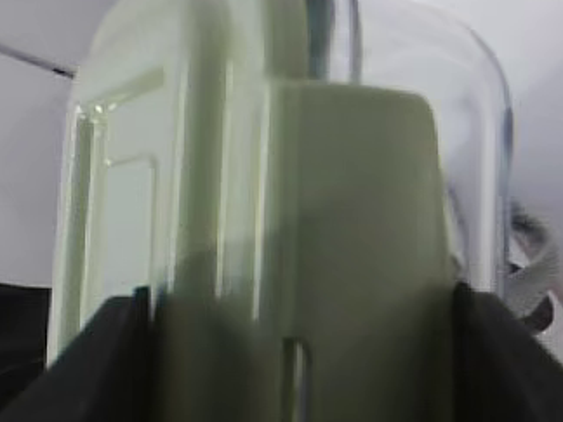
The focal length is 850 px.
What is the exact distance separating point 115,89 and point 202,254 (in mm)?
54

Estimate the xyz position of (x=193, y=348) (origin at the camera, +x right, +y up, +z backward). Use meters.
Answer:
(-0.011, -0.017, -0.110)

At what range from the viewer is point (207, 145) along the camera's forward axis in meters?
0.114

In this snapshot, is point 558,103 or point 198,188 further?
point 558,103

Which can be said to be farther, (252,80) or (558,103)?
(558,103)

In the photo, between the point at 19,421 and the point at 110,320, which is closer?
the point at 19,421

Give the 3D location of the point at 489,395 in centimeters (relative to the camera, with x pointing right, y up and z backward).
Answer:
(2.3, -2.0, -9.4)

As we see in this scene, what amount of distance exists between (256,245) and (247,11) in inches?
1.26

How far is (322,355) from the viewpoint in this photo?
0.333ft

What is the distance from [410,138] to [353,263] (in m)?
0.018

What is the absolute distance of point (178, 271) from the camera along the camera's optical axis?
4.46 inches

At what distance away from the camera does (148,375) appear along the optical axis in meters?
0.110

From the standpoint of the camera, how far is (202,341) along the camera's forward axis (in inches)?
4.29

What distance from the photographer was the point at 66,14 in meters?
1.218

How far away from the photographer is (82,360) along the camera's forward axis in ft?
0.315

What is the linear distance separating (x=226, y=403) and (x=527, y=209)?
1.282 ft

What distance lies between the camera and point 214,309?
10.8cm

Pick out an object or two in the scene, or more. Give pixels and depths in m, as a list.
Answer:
- lunch box (268, 212): 0.103 m
